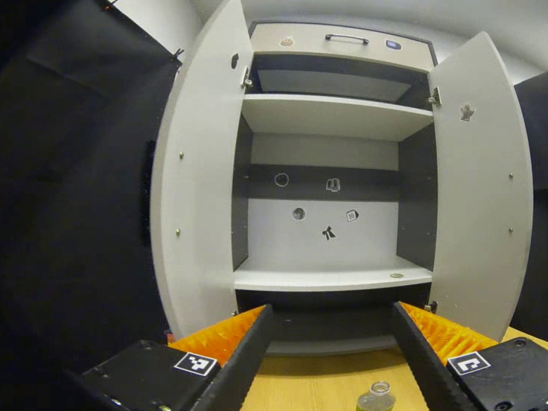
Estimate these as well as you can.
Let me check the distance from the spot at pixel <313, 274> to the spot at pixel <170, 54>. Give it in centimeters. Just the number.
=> 121.2
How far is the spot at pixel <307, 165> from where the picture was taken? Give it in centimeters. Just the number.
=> 71.5
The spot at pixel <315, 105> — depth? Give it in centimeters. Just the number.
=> 49.6
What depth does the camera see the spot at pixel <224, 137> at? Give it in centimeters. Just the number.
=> 41.6
